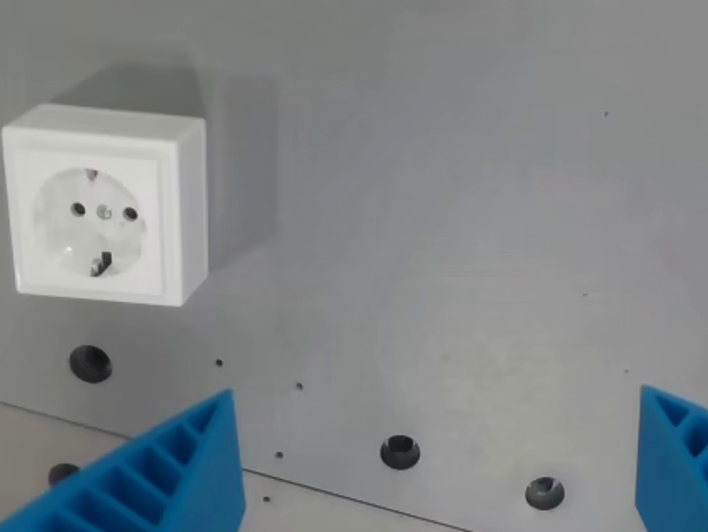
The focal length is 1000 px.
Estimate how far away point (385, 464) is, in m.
0.461
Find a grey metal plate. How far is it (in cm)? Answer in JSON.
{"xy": [498, 215], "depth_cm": 41.0}
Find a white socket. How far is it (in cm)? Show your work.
Location: (105, 184)
Endpoints: (9, 205), (205, 205)
Span in the image = 205 − 9 = 196 px
Actual span ≈ 7.0 cm
Distance = focal length × actual span / span in the image = 1000 × 7.0 / 196 = 35.7 cm
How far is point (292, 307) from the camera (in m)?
0.428
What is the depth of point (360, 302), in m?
0.427
